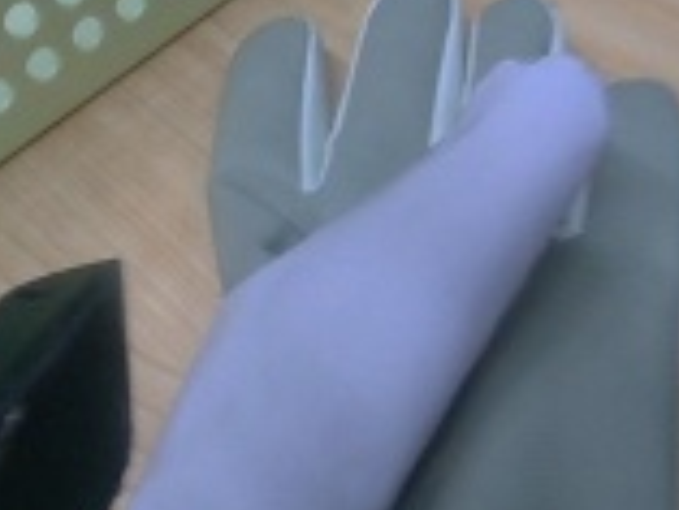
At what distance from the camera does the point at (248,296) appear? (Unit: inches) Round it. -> 7 inches
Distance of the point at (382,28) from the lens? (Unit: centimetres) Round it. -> 25 centimetres
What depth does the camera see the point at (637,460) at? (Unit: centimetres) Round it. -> 17 centimetres
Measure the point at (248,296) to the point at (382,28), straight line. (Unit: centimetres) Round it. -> 10 centimetres
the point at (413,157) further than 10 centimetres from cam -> yes
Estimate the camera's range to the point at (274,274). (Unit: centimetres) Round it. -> 18 centimetres
